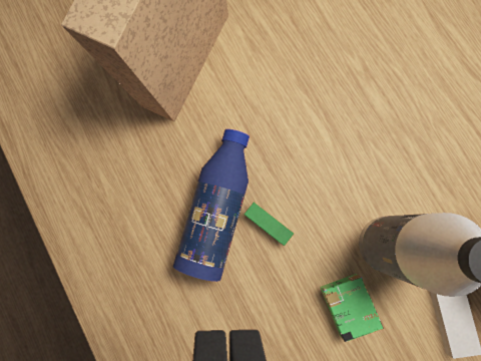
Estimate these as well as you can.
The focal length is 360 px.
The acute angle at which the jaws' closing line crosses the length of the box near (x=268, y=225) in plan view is 40°.
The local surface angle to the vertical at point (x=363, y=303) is 90°.
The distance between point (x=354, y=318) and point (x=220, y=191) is 7.6 in.
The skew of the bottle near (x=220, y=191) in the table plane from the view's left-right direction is 74°.
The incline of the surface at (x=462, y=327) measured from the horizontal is 0°.
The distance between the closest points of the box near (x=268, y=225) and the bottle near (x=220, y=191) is 0.2 in.
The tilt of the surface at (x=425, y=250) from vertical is 27°.
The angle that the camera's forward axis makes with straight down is 7°.
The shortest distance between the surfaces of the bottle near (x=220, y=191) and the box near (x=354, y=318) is 4.3 in.
